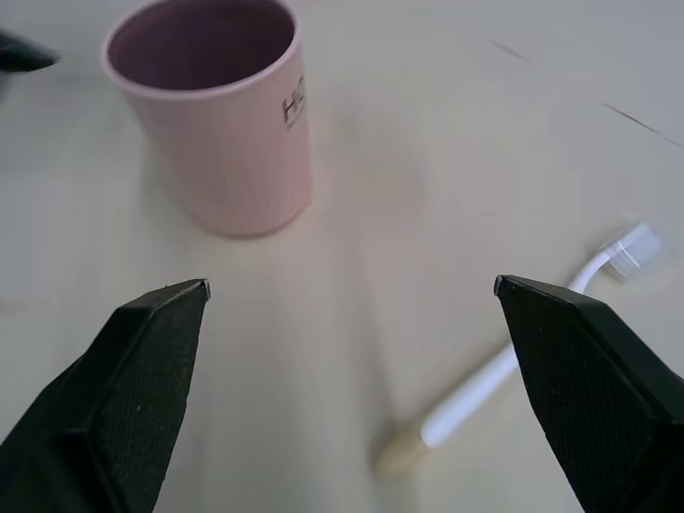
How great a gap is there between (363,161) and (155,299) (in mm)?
193

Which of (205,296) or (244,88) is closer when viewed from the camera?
(205,296)

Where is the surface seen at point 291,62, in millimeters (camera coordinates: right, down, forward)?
(-17, -73, 158)

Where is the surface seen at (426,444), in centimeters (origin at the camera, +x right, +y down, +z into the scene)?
(3.6, 7.4, 16.5)

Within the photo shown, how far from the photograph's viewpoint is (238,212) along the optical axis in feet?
0.683

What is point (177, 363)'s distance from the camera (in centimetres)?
8.3

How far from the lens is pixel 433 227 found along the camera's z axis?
0.757 ft

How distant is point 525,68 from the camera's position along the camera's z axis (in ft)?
0.992

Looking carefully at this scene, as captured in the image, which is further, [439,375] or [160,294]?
[439,375]

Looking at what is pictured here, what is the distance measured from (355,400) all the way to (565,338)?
0.125 metres

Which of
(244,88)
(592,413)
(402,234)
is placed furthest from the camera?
(402,234)

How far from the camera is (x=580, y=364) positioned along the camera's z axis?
7.0cm

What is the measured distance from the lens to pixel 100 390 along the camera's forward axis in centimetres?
5.9

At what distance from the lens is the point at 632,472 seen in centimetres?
6.0

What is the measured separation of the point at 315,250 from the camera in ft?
0.742

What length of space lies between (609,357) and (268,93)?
0.449 feet

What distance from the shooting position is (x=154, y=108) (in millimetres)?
150

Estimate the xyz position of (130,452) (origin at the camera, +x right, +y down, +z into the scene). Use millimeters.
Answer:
(-31, 30, 63)

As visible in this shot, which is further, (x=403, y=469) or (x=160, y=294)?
(x=403, y=469)

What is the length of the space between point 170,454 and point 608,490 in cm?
7.4

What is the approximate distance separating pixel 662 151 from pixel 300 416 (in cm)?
25.7

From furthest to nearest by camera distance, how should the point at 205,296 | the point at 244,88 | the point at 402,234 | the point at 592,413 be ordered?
the point at 402,234 > the point at 244,88 > the point at 205,296 > the point at 592,413

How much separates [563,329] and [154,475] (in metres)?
0.076
